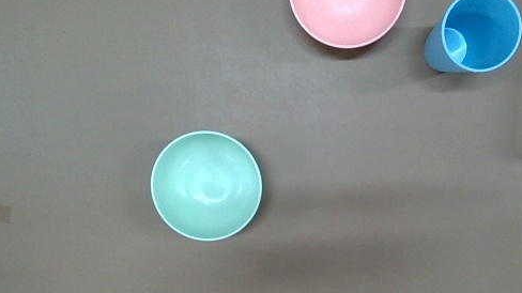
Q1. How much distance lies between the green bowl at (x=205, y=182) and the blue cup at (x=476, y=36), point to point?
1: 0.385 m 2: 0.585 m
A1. 1

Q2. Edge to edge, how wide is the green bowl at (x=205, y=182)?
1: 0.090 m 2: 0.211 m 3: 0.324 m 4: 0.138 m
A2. 4

